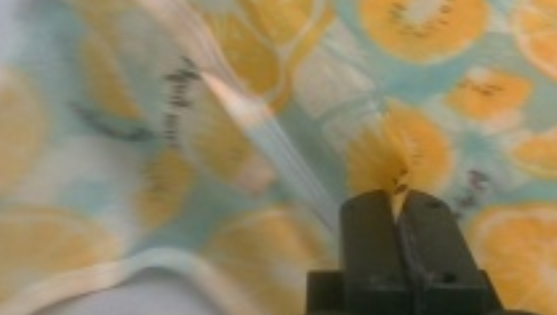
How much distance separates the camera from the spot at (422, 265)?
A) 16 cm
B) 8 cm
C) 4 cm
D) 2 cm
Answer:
B
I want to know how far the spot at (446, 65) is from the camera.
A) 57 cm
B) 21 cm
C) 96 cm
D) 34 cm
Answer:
B
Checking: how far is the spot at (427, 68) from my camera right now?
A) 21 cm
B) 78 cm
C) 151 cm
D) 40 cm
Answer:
A
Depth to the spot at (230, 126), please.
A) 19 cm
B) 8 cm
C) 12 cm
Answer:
A
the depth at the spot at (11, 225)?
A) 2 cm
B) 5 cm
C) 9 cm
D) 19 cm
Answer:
D
